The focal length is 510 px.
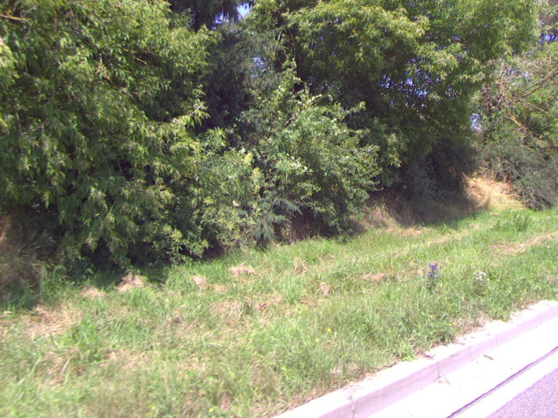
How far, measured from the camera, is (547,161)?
2034cm

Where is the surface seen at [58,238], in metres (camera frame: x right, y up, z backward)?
(-2.93, -0.38, -6.69)

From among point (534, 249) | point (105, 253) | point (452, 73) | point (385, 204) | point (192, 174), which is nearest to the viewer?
point (105, 253)

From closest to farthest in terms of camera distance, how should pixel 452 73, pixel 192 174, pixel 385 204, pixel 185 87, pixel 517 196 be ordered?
1. pixel 192 174
2. pixel 185 87
3. pixel 452 73
4. pixel 385 204
5. pixel 517 196

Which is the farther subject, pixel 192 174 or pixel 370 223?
pixel 370 223

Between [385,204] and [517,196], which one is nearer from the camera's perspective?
[385,204]

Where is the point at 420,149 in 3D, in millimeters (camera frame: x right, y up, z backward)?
(3857, 1568, -14112)

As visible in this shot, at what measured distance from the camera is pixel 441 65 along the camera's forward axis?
10.9 m

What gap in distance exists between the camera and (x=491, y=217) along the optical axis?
49.2 ft

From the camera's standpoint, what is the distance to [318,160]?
10306mm

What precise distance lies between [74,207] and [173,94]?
2700 millimetres

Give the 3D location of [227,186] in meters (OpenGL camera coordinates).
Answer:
(-0.96, 0.41, -9.51)

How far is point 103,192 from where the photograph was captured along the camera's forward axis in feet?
19.5

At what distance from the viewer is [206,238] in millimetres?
7906

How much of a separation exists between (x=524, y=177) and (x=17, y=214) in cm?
1742

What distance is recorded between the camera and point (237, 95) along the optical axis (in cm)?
956

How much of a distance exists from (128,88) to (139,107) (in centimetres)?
29

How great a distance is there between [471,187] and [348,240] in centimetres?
928

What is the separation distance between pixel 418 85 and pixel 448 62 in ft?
8.35

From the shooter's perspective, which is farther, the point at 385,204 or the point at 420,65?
the point at 385,204

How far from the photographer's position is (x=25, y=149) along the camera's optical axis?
532 cm

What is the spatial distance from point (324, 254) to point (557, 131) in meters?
17.4

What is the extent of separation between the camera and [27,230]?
665 centimetres
